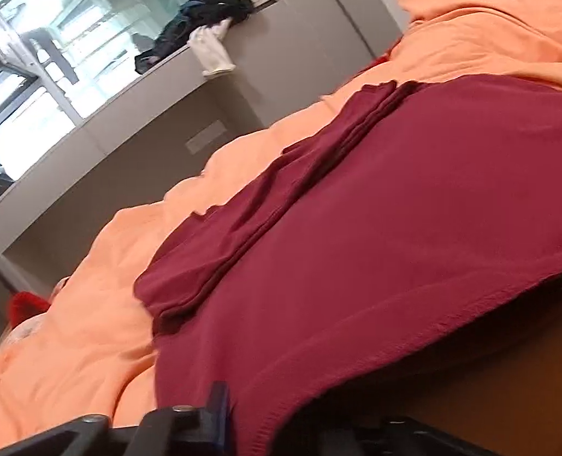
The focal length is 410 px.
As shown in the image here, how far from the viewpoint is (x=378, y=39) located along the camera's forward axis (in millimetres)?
2101

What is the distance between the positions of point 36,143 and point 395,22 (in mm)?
2381

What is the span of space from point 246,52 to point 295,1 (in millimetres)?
412

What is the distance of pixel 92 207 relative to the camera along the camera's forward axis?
2290mm

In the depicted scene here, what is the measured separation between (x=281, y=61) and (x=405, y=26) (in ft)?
2.58

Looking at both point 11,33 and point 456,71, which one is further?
point 11,33

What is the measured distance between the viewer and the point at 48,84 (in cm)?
217.9

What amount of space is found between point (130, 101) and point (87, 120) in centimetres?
22.3

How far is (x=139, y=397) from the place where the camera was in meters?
0.27

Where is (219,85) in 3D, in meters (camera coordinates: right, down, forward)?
(-0.314, -0.780, 2.104)

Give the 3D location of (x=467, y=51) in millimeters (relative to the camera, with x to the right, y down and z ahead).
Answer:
(270, -265, 509)

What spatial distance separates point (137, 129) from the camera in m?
1.80

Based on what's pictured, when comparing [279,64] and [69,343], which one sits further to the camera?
[279,64]

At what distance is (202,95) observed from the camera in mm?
2391

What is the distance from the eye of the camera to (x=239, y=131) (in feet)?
8.18

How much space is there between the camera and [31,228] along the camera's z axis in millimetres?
2154

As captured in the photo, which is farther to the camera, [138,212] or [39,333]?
[138,212]

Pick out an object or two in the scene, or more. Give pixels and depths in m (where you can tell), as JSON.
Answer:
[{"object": "orange bedcover", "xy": [538, 26], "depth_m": 0.473}, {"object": "dark red garment", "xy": [403, 222]}]
